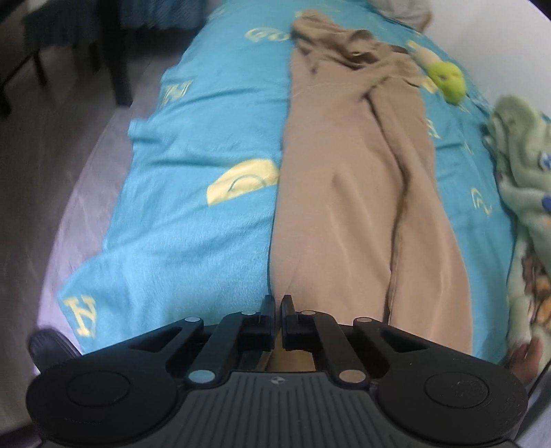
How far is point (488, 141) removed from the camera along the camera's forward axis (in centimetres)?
43.5

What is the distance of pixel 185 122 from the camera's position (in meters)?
0.227

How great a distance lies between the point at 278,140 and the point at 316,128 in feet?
0.130

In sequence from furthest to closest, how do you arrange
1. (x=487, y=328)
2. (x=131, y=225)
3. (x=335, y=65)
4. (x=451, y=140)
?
(x=451, y=140)
(x=335, y=65)
(x=487, y=328)
(x=131, y=225)

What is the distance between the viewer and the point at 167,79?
0.264 m

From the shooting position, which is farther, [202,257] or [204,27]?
[204,27]

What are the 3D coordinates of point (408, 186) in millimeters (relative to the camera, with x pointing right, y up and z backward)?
(125, 51, -221)

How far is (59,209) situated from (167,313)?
0.668 m

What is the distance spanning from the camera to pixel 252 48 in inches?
11.95

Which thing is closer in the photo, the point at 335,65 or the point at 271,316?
the point at 271,316

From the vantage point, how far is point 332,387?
0.182 feet

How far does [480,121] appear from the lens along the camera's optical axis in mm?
497

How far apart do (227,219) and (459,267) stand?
0.196m

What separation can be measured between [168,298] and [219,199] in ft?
0.274

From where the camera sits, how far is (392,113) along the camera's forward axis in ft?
0.870

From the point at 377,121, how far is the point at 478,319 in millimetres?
272

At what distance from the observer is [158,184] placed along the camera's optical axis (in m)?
0.197

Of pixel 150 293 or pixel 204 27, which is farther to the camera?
pixel 204 27

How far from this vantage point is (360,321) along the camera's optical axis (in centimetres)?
9.5

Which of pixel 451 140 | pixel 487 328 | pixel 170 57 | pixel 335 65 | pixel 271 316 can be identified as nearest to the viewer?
pixel 271 316

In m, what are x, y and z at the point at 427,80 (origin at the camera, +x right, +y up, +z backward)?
(0.363, 0.387, -0.455)

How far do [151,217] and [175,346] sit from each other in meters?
0.140

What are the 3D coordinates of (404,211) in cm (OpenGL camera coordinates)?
(11.3, 2.5, -20.8)
